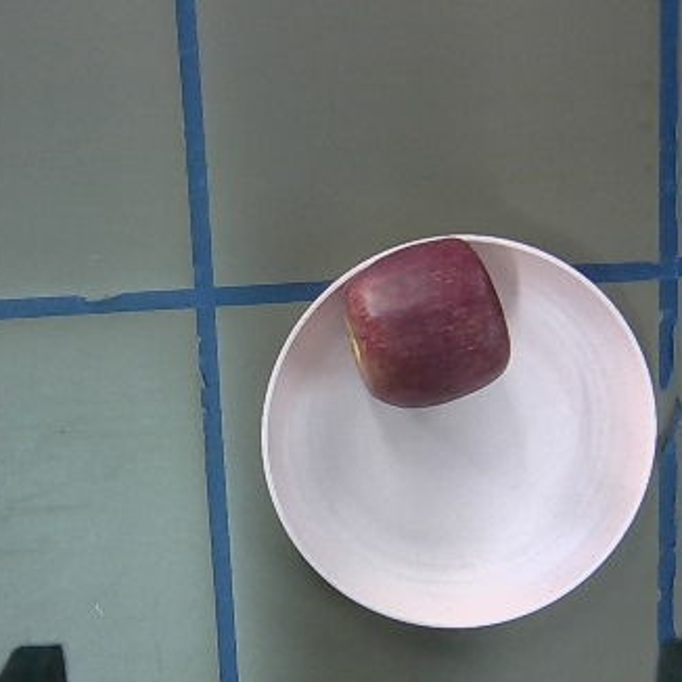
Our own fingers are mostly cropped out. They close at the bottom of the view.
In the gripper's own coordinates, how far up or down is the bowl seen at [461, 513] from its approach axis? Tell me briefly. Move 0.077 m down.
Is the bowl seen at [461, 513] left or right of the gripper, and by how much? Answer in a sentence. To be in line with the bowl seen at [461, 513], the fingertips should slide 0.071 m to the right.
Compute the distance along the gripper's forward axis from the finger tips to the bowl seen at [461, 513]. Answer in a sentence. The gripper's remaining advance to be level with the bowl seen at [461, 513] is 0.348 m.
